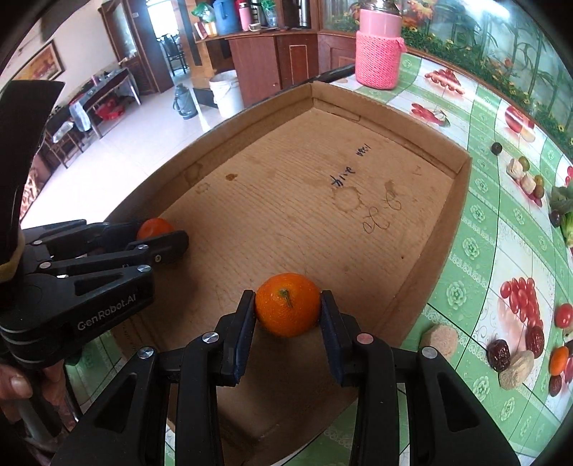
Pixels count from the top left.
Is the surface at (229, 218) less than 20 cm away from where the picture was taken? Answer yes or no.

Yes.

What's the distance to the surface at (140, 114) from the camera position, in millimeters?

2101 mm.

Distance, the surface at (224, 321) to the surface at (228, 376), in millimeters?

31 mm.

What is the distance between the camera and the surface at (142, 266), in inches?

3.5 in.

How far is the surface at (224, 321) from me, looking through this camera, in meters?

0.091 m.

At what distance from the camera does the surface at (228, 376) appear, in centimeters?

6.3 cm.

